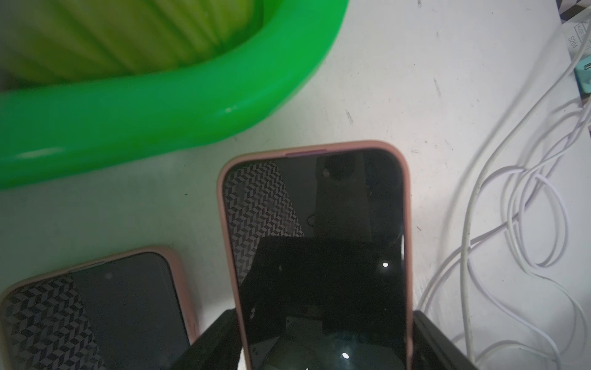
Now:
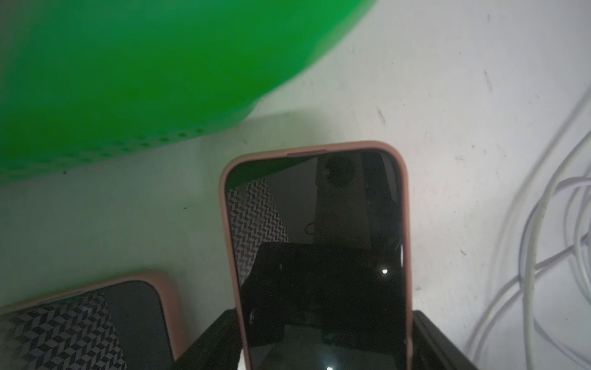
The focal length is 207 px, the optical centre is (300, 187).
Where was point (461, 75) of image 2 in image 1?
[415, 83]
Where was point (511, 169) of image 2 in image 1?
[456, 160]
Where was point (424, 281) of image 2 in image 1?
hidden
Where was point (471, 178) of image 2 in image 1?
[424, 167]
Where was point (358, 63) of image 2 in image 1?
[330, 72]
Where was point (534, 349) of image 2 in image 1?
[475, 305]
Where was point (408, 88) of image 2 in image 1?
[372, 94]
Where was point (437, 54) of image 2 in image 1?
[396, 65]
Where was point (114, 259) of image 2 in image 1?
[126, 237]
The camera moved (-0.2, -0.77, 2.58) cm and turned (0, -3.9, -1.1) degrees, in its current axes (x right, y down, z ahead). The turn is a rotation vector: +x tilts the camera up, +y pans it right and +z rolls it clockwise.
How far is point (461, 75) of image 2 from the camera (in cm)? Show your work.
Same point in image 1: (415, 83)
Lens distortion: small, but non-square pixels can throw off triangulation
Depth by eye ~ 15.9 cm
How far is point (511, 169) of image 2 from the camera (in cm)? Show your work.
Same point in image 1: (456, 160)
Lens distortion: small
Without the rotation = (456, 160) rotated by (0, 3.9, 1.1) degrees = (480, 162)
Parallax in x = 480 - 511 = -31 px
Pixels from centre = 480 - 300 = 180 px
Depth = (focal length * move right - pixels from centre * move ahead) / parallax = (207 * (-0.2) - 180 * 2.58) / (-31) = (-41.4 - 464.4) / (-31) = -505.8 / (-31) = 16.3 cm
